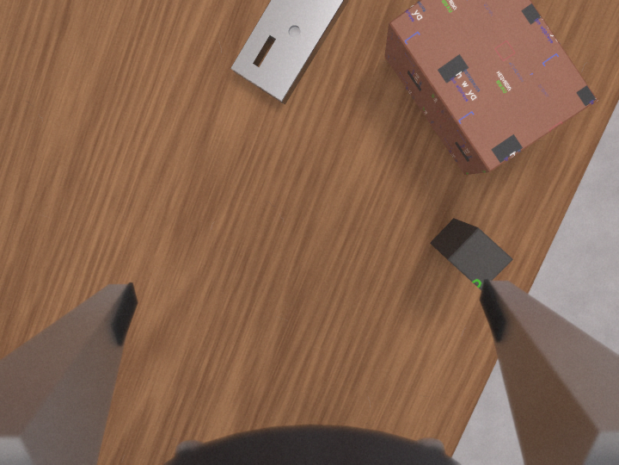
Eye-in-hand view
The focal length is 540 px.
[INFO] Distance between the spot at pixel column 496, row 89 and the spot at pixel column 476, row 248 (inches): 3.3
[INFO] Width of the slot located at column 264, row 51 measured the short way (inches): 0.2
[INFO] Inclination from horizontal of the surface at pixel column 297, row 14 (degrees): 0
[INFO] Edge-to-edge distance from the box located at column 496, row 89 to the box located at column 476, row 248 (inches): 1.2
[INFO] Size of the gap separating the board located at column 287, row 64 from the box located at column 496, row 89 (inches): 1.6
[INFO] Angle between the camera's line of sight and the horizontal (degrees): 82
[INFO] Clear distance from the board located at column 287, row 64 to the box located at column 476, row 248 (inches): 5.4
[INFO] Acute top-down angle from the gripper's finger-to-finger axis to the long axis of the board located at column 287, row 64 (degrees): 57
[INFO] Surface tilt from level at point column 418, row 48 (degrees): 0
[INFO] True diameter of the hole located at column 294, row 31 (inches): 0.3
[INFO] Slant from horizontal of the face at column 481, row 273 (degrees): 0
